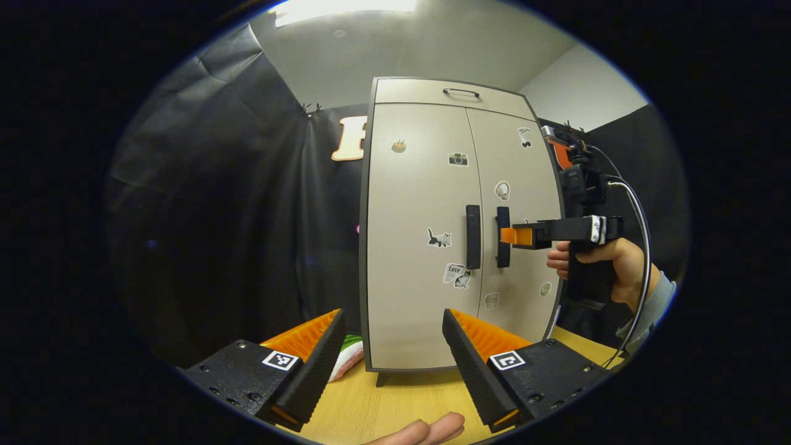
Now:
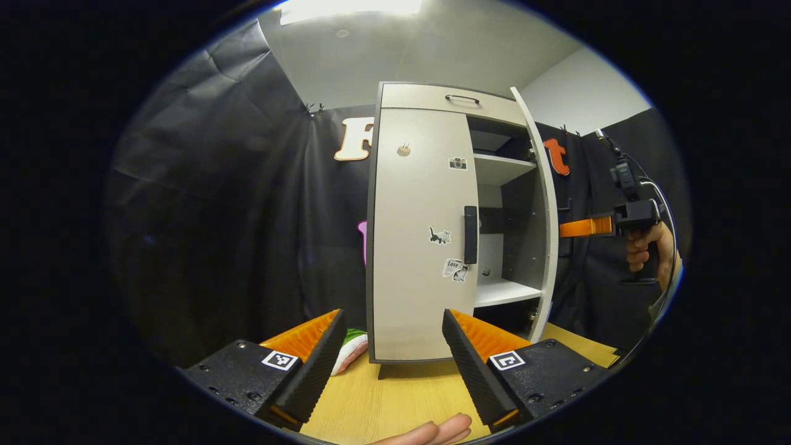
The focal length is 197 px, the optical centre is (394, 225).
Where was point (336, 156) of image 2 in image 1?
[333, 156]
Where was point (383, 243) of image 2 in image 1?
[377, 245]
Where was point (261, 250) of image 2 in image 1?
[257, 253]
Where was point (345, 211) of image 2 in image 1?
[344, 212]
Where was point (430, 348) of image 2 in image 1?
[430, 355]
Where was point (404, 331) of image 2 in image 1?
[402, 339]
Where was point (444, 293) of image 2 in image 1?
[445, 297]
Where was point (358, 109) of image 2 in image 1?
[356, 107]
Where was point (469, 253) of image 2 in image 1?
[472, 256]
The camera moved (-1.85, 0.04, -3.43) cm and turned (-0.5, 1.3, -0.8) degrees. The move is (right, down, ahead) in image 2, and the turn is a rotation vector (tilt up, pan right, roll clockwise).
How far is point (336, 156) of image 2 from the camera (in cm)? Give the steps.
Same point in image 1: (333, 156)
Lens distortion: too large to triangulate
Depth by eye ~ 87.2 cm
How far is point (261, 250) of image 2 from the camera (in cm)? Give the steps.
Same point in image 1: (257, 253)
Lens distortion: too large to triangulate
Depth by eye ~ 58.6 cm
